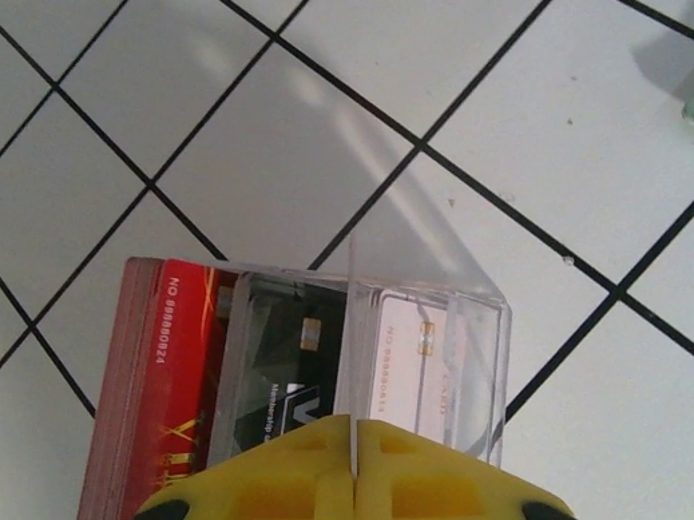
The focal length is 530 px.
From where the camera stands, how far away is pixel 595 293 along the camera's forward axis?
0.20m

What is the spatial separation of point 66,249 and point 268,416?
6.92 inches

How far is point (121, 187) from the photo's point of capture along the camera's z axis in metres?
0.28

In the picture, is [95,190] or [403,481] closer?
[403,481]

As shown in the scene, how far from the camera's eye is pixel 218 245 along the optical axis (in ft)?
0.83

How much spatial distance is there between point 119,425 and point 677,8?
10.24 inches

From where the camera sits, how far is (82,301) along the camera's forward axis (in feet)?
0.89

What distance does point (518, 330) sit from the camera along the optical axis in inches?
8.19

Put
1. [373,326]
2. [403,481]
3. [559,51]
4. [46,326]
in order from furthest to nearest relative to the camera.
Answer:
[46,326] → [559,51] → [373,326] → [403,481]

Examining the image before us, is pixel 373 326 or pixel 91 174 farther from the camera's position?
pixel 91 174

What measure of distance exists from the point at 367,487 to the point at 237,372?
0.10 m

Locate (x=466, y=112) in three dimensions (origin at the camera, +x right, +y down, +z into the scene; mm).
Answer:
(52, -64, 231)

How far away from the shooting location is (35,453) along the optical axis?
0.26 m

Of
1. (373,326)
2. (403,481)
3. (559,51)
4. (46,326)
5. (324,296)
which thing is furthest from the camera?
(46,326)

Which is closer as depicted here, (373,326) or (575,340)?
(373,326)

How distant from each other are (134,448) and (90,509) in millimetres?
22

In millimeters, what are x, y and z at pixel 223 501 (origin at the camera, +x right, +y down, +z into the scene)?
(-15, 30, 65)

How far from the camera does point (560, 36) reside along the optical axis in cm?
22.5

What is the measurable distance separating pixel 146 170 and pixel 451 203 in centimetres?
16.0

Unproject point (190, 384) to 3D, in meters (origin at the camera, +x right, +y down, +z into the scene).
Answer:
(-0.051, 0.040, 0.171)

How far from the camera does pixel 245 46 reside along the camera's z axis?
0.893 feet

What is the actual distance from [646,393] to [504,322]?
0.180 ft

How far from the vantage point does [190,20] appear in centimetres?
28.6
